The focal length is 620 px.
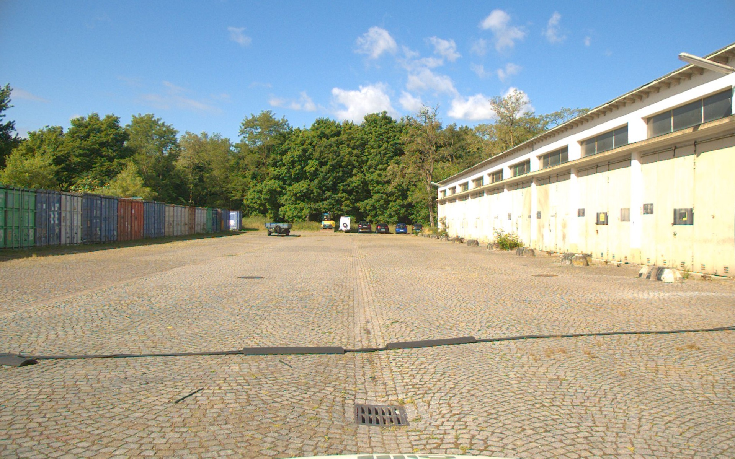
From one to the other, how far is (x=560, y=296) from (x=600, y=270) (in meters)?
7.20

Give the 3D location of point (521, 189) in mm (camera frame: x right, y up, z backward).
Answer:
(8651, 2023, -36179)

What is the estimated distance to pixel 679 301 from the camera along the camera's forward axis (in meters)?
11.4

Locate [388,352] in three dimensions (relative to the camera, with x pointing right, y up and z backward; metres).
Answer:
(0.18, -1.47, -7.53)

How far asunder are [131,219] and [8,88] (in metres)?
25.7

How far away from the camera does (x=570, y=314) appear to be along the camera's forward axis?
10064mm

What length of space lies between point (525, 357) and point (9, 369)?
5427 millimetres

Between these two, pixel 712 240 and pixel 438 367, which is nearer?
pixel 438 367

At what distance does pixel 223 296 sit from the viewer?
12.4 meters

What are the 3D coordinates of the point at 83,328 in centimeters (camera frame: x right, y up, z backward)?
(-399, -135, -849)

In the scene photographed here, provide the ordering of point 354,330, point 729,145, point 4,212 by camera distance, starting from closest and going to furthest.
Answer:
point 354,330 < point 729,145 < point 4,212

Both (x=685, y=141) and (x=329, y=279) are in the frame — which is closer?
(x=329, y=279)

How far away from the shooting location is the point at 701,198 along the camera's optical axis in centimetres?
1758

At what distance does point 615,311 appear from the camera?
10.2 m

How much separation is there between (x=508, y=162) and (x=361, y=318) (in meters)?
30.0

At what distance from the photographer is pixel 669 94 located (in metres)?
19.1

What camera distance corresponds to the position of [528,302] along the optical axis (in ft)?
37.8

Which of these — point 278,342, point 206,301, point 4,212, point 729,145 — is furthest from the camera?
point 4,212

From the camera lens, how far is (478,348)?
7725mm

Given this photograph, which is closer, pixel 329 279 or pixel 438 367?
pixel 438 367

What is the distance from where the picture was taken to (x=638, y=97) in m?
20.9

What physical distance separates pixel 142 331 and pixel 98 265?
516 inches

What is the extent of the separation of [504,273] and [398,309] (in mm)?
7532
